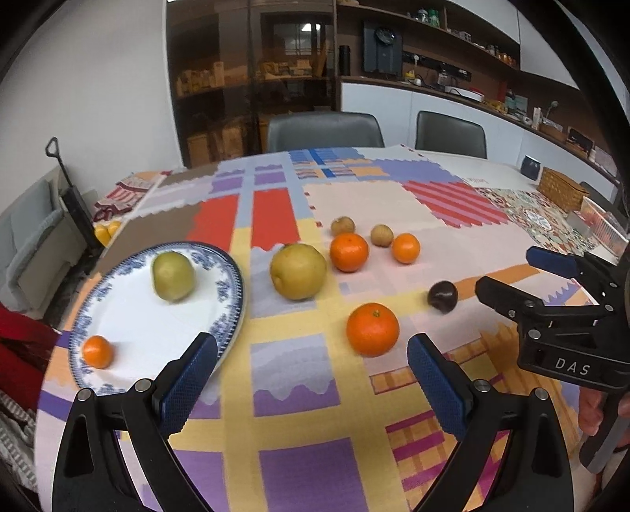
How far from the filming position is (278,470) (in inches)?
4.40

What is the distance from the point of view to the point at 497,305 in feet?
0.38

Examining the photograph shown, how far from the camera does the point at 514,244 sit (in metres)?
0.28

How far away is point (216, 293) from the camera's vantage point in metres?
0.22

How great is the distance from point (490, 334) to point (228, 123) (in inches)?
55.48

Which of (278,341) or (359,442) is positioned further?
(278,341)

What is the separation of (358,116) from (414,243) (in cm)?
60.9

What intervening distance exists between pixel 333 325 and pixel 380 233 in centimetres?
12.5

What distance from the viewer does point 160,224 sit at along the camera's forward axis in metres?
0.34

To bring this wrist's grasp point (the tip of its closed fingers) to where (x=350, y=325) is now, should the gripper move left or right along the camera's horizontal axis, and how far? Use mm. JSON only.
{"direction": "right", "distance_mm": 28}

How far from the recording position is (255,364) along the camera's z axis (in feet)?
0.56

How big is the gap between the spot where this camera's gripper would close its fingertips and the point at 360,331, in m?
0.05

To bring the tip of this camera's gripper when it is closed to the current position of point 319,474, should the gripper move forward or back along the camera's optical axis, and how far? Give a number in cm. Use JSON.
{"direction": "back", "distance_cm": 2.1}

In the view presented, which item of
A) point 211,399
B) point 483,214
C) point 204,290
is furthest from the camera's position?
point 483,214

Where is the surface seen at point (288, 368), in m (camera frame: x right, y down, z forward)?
(-0.018, 0.075, 0.170)

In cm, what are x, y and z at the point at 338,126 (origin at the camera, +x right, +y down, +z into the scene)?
(7.8, -42.8, 64.1)

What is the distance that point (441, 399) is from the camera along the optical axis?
0.07m

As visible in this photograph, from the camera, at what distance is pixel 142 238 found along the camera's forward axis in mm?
312

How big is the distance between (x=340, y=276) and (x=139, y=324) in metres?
0.21

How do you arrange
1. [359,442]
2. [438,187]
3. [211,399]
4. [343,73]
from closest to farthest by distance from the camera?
1. [359,442]
2. [211,399]
3. [438,187]
4. [343,73]

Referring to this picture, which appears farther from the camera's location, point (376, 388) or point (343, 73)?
point (343, 73)

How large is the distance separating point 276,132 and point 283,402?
0.67 meters

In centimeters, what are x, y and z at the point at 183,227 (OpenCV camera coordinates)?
(-19.4, -6.0, 32.4)

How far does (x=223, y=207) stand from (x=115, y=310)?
0.764 ft

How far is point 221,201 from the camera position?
0.38 m

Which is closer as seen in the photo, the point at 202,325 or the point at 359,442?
the point at 359,442

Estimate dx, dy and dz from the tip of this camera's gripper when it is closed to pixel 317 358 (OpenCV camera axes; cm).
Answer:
(0.5, 3.4, 4.5)
